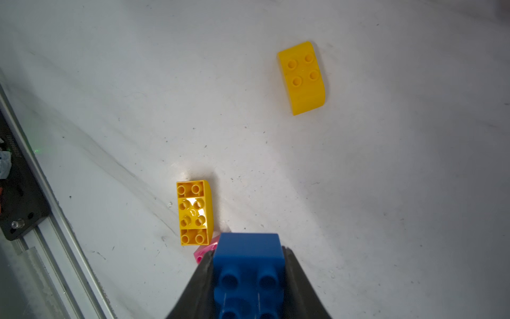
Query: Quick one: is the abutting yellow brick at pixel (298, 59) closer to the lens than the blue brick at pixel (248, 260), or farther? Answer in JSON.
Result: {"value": "farther"}
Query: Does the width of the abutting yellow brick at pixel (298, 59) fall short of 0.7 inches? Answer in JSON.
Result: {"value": false}
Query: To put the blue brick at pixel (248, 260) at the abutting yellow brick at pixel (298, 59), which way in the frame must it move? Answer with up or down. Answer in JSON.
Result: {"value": "up"}
